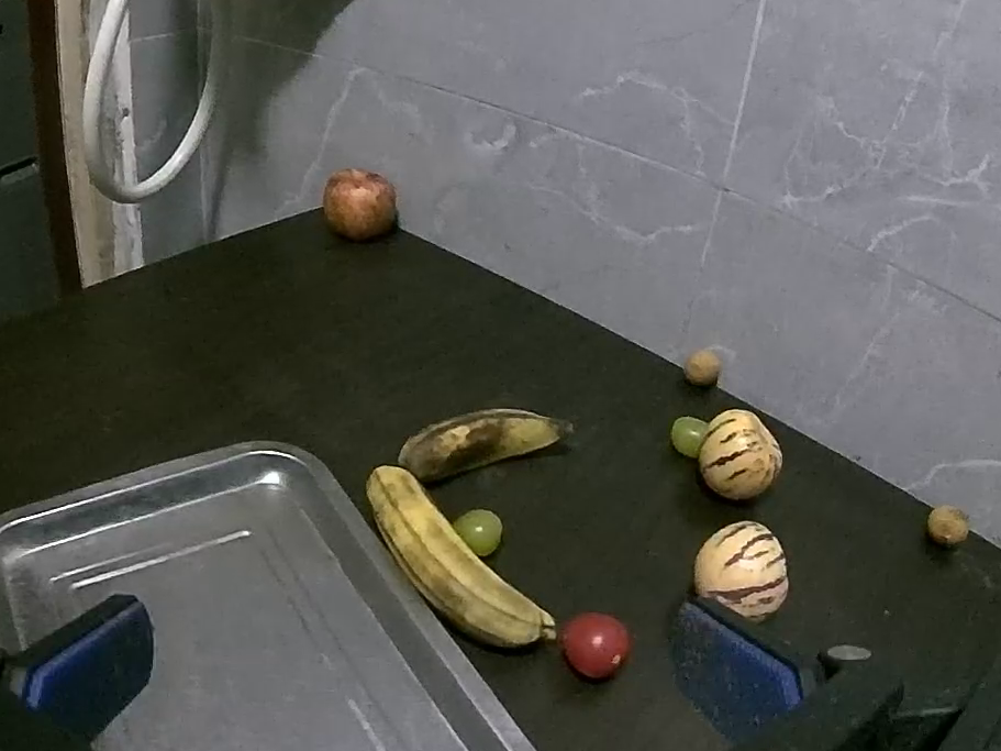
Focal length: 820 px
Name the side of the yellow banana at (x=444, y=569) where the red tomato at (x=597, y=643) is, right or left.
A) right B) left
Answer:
A
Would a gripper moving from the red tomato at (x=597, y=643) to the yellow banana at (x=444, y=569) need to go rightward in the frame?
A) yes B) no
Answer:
B
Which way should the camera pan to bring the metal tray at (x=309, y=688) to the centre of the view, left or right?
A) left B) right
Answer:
A
